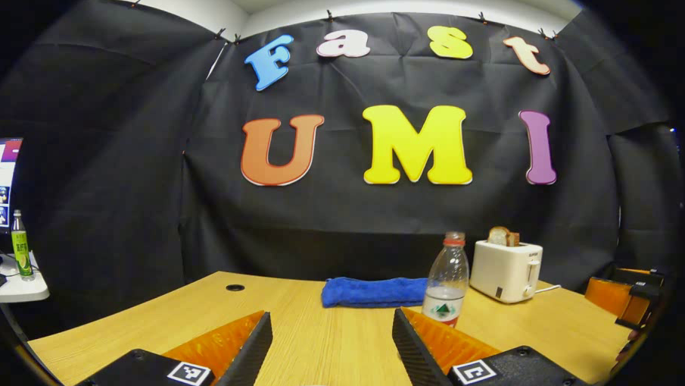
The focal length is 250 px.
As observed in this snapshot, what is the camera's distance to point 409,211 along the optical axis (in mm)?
718

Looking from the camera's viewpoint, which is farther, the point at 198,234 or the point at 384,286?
the point at 198,234

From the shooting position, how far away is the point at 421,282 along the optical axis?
62.1 cm

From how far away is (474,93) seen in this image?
73.2 centimetres

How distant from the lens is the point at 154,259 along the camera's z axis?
0.650m

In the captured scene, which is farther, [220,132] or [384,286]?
[220,132]

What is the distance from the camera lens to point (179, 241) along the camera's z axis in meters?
0.780

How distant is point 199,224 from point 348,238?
23.65 inches

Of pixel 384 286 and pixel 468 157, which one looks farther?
pixel 468 157

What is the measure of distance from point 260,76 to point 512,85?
42.61 inches

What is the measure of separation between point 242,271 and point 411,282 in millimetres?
593

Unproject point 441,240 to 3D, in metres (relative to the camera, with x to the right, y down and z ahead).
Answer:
(0.308, 0.159, 0.683)

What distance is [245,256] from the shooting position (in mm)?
784

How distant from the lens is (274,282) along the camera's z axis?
2.213 ft

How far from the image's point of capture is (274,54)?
948 mm

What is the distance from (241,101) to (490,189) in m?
1.053

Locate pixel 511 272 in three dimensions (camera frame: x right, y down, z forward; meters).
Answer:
(0.412, 0.206, 0.444)

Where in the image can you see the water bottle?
(447, 277)
